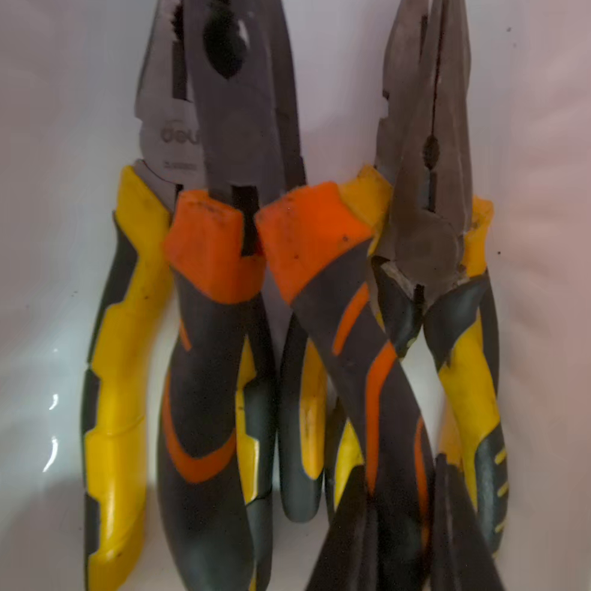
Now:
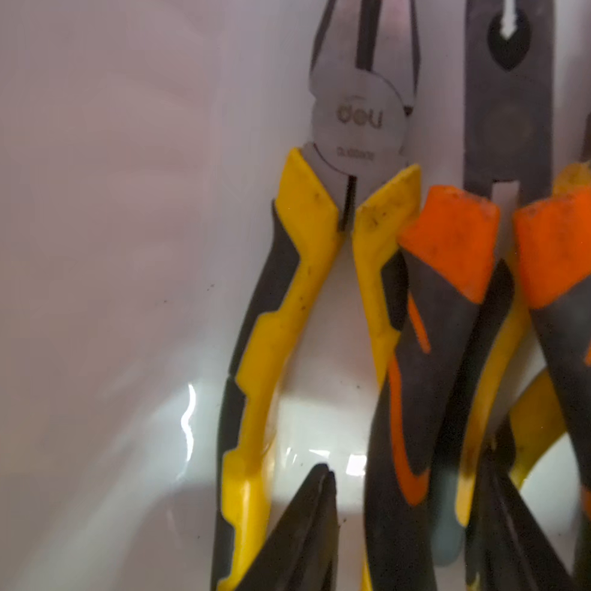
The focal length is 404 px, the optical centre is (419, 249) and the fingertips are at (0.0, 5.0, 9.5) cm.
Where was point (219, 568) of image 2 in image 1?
[90, 544]
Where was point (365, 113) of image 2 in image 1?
[184, 133]
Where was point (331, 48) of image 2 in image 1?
[151, 84]
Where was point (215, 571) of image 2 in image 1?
[87, 547]
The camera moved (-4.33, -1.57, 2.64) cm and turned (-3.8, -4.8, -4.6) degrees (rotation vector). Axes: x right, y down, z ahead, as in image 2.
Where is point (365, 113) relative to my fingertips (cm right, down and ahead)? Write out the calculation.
Same point in image 1: (184, 133)
Lens distortion: small
With the camera's turn undone = (184, 133) rotated by (3.8, 4.8, 4.6) degrees = (233, 92)
Disparity in x = 233 - 365 = -132 px
Pixels from centre = 233 - 419 = -186 px
Depth = (focal length · move right - pixels from centre · move ahead) / disparity = (404 · (-4.33) - (-186) · 2.64) / (-132) = (-1749.32 - (-491.04)) / (-132) = -1258.28 / (-132) = 9.5 cm
Right of the camera ≈ -1.3 cm
Down from the camera ≈ -3.0 cm
From the fingertips = (right, down, depth) - fingertips = (-1.3, -3.0, 9.5) - (0.0, 5.0, 9.5) = (-1.3, -8.0, 0.0) cm
Would the fingertips close on that exact spot? no
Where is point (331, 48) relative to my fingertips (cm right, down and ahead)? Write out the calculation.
Same point in image 1: (151, 84)
Lens distortion: small
With the camera's turn undone = (151, 84) rotated by (3.8, 4.8, 4.6) degrees = (205, 41)
Disparity in x = 205 - 331 = -126 px
Pixels from centre = 205 - 419 = -214 px
Depth = (focal length · move right - pixels from centre · move ahead) / disparity = (404 · (-4.33) - (-214) · 2.64) / (-126) = (-1749.32 - (-564.96)) / (-126) = -1184.36 / (-126) = 9.4 cm
Right of the camera ≈ -2.1 cm
Down from the camera ≈ -4.4 cm
From the fingertips = (right, down, depth) - fingertips = (-2.1, -4.4, 9.4) - (0.0, 5.0, 9.5) = (-2.1, -9.4, -0.1) cm
Would the fingertips close on that exact spot? no
